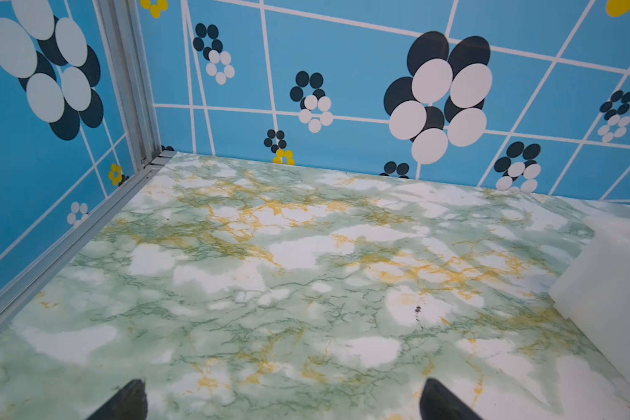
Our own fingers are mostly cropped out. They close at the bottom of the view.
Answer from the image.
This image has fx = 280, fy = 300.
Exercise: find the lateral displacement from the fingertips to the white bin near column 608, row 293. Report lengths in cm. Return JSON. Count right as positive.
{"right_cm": 25.7}
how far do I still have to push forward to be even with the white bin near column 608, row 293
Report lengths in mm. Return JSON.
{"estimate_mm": 110}
